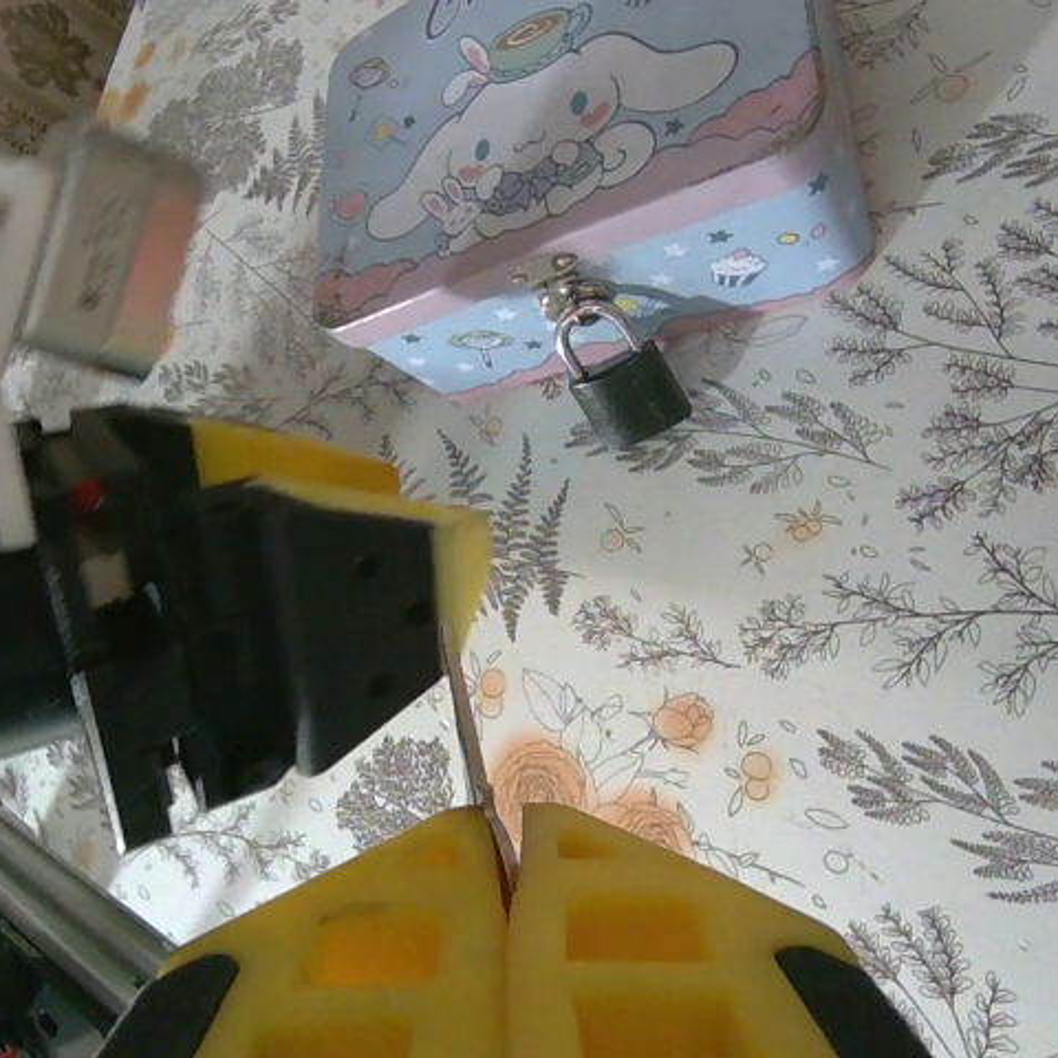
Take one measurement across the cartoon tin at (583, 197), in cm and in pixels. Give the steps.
Physical span: about 18.4 cm
Opposite edges: (320, 197), (865, 197)
Span in pixels = 865 - 320 = 545 px
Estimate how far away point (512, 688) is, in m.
0.30
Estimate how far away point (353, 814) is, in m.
0.33
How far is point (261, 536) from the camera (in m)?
0.16
